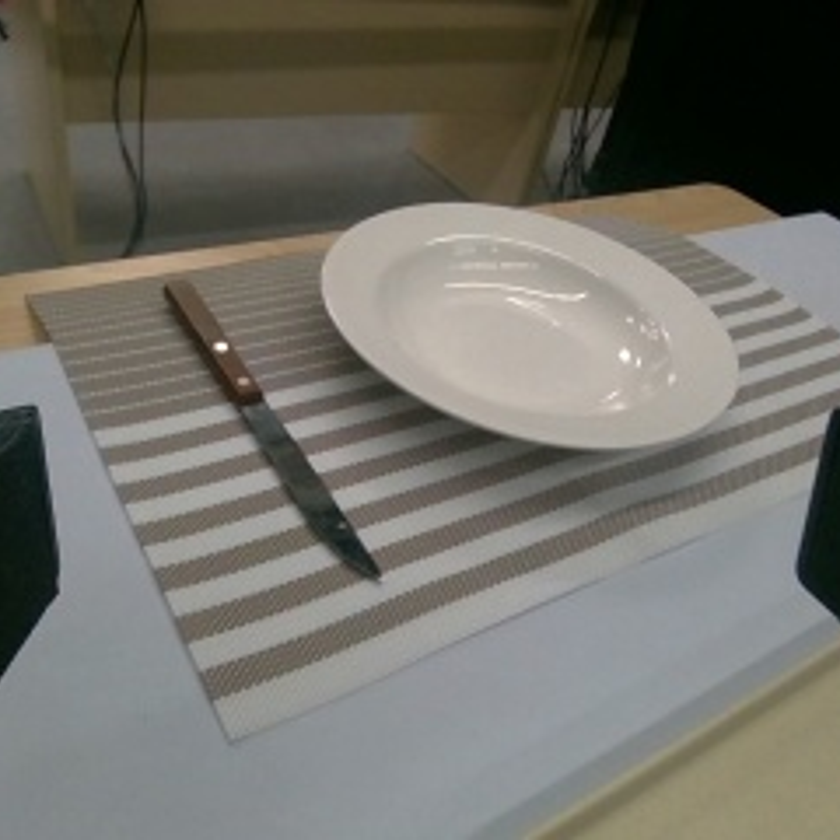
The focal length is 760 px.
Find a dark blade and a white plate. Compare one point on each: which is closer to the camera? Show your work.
Dark blade: at (306, 488), depth ≈ 31.7 cm
White plate: at (530, 323), depth ≈ 42.7 cm
Depths: 31.7 < 42.7
Closer: dark blade
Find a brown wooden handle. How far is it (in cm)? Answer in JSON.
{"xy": [190, 306], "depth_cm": 39.2}
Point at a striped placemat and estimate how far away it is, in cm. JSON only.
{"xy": [498, 519], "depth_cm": 32.2}
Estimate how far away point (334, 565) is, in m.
0.292
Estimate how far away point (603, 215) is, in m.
0.611
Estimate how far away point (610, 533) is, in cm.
32.6
